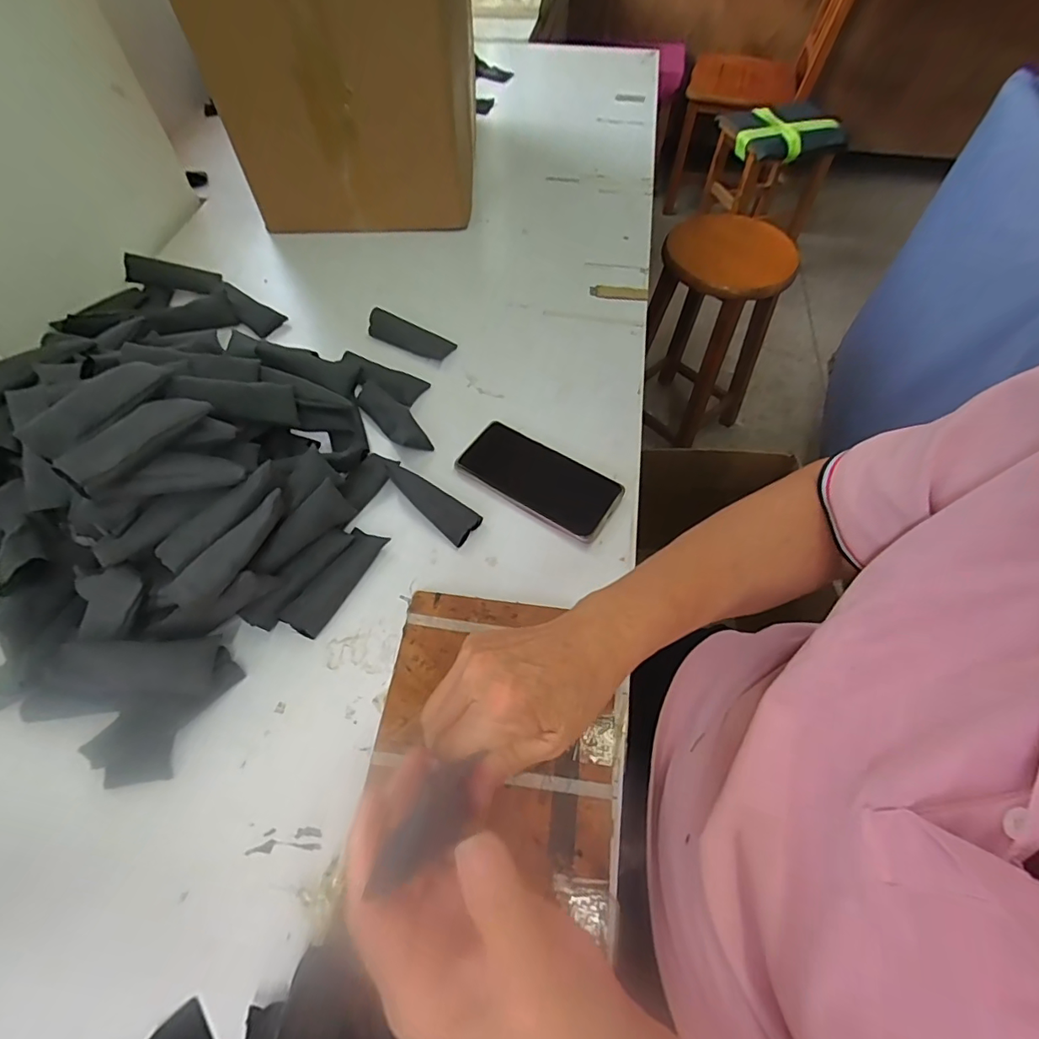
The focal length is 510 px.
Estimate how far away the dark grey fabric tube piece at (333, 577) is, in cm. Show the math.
Edge pixels: (375, 535), (294, 630)
Actual size across the line of sight ~ 11.1 cm
Size in the image = sqrt((375 - 294)**2 + (630 - 535)**2) = 125 px
Depth = focal length * actual size / size in the image = 510 * 11.1 / 125 = 45.3 cm
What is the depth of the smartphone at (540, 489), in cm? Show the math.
Edge pixels: (470, 446), (609, 516)
Actual size across the line of sight ~ 15.7 cm
Size in the image = sqrt((609 - 470)**2 + (516 - 446)**2) = 156 px
Depth = focal length * actual size / size in the image = 510 * 15.7 / 156 = 51.3 cm
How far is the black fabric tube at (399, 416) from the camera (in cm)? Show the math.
Edge pixels: (367, 381), (432, 451)
Actual size across the line of sight ~ 10.1 cm
Size in the image = sqrt((432 - 367)**2 + (451 - 381)**2) = 96 px
Depth = focal length * actual size / size in the image = 510 * 10.1 / 96 = 53.7 cm
